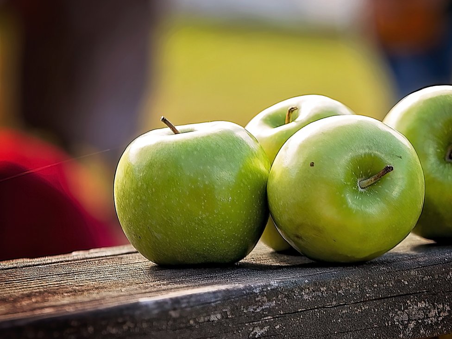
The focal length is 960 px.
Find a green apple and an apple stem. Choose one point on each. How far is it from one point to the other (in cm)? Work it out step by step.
Green apple: pixel (284, 129), depth ~ 49.5 cm
Apple stem: pixel (375, 177), depth ~ 43.5 cm
Difference in the image plane ~ 4.8 cm
Depth difference = 49.5 - 43.5 = 6.0 cm
Total distance = sqrt(difference in the image plane**2 + depth difference**2) = sqrt(4.8**2 + 6.0**2) = 7.7 cm
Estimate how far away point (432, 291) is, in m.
0.43
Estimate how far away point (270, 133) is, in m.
0.50
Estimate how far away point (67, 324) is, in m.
0.36
